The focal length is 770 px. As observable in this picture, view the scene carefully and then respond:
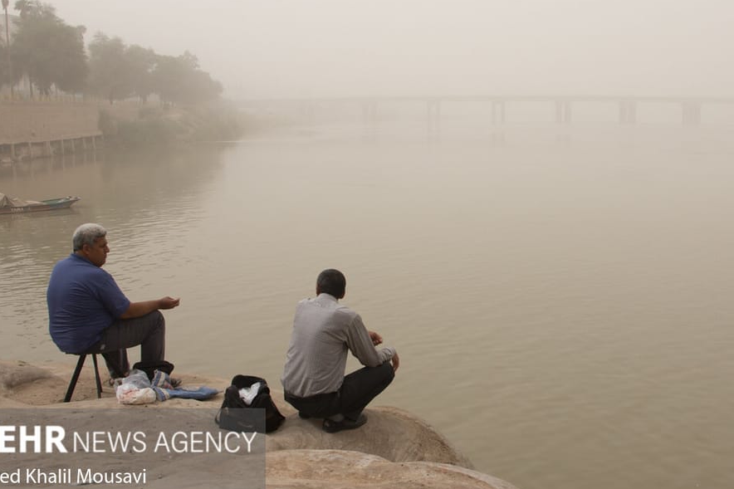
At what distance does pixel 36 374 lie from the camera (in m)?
8.74

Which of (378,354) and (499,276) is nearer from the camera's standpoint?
(378,354)

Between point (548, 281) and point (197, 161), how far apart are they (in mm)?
42995

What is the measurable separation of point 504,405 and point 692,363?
3.44 m

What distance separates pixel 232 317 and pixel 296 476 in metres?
9.64

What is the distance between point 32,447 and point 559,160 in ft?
176

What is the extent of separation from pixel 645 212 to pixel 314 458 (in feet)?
82.1

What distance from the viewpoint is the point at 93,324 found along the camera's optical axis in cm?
732

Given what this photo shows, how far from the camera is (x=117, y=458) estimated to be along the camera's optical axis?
5.47m

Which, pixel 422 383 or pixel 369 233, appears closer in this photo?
pixel 422 383

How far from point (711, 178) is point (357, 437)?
130 ft

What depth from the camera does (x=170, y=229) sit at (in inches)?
1004

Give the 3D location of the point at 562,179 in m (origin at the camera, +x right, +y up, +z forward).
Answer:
(10.60, 3.51, 41.12)

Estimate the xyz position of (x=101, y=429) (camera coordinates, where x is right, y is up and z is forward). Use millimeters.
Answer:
(-2016, -1413, 5962)

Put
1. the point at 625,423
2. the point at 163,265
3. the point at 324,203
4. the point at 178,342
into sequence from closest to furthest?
the point at 625,423 → the point at 178,342 → the point at 163,265 → the point at 324,203

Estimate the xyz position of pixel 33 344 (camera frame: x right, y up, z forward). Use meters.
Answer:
(-5.53, -1.68, 13.12)

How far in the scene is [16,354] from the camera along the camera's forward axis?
12.7m

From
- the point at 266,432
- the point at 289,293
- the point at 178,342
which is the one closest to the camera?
the point at 266,432

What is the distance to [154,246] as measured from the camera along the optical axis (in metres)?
22.3

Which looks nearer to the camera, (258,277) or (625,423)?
(625,423)

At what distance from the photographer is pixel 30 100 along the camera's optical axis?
5560 cm

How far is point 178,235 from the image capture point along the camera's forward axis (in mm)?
24254

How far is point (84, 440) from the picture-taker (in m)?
5.79
